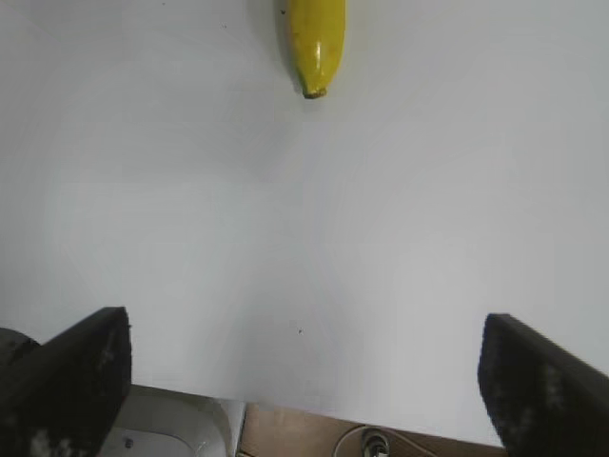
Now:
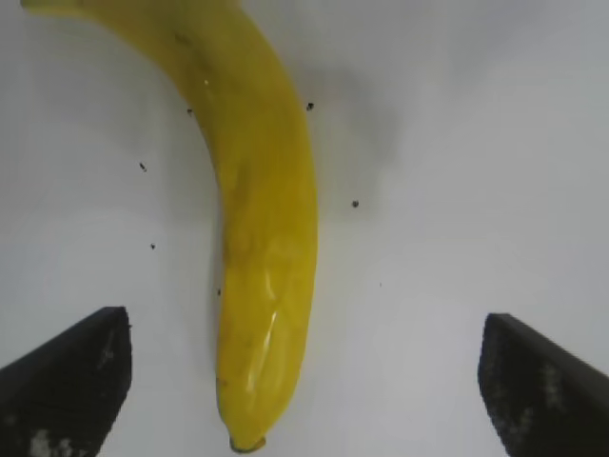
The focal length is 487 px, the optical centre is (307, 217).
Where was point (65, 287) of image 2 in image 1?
[182, 21]
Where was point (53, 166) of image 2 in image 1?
out of view
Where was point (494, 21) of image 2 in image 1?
out of view
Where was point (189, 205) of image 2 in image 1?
out of view
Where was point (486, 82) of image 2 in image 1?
out of view
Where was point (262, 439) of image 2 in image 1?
[324, 86]
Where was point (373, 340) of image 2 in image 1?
[390, 33]
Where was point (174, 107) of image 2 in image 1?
out of view
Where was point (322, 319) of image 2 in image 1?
[353, 23]
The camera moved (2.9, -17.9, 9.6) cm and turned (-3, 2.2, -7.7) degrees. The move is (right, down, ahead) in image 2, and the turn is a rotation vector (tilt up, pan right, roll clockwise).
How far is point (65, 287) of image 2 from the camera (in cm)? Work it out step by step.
Same point in image 1: (182, 21)
Lens distortion: small
With the camera's turn undone = (182, 21) rotated by (3, -2.2, 7.7) degrees = (189, -28)
Disparity in y = -28 − 287 = -315 px
Pixels from centre = -28 − 217 = -245 px
Depth = (focal length × move down − pixels from centre × move ahead) / disparity = (487 × (-17.9) − (-245) × 9.6) / (-315) = (-8717.3 − (-2352)) / (-315) = -6365.3 / (-315) = 20.2 cm
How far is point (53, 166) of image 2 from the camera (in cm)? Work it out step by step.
Same point in image 1: out of view, so can't triangulate
Depth by eye ≈ 19.8 cm
